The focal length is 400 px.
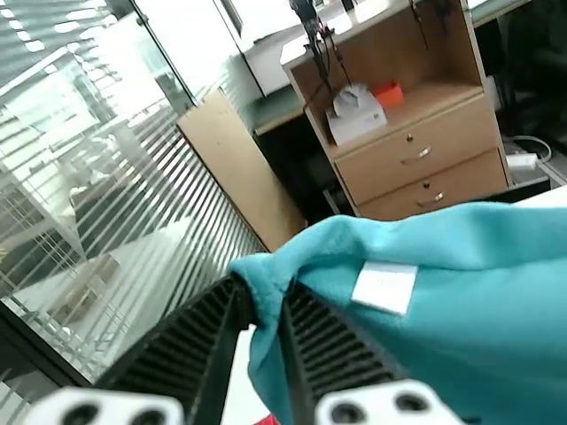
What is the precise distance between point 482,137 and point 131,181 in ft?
4.257

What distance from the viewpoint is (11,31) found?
852 millimetres

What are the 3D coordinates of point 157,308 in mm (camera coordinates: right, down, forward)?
(-293, 222, 934)

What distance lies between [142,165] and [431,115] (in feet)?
3.534

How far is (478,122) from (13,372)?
5.238ft

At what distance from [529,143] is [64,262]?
2.043 metres

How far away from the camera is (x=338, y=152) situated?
1.652m

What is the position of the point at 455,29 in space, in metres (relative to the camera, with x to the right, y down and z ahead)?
(0.650, -0.692, 1.513)

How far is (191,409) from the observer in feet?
0.255

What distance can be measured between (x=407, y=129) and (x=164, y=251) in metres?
1.044

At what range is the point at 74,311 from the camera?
2.438 ft

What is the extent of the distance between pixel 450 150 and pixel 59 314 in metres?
1.448

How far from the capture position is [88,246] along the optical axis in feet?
2.754

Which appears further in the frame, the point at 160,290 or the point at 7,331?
the point at 160,290

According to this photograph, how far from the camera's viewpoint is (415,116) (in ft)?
5.113

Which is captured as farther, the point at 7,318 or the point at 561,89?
the point at 561,89

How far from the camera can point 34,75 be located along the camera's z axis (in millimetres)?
869

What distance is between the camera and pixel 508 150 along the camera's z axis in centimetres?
197.9

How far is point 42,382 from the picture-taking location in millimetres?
623

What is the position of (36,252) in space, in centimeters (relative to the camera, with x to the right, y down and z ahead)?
(-44.4, 7.1, 72.4)

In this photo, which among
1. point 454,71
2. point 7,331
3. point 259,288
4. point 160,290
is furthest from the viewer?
point 454,71

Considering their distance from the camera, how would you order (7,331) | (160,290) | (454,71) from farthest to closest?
(454,71)
(160,290)
(7,331)

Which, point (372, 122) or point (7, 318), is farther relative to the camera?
point (372, 122)
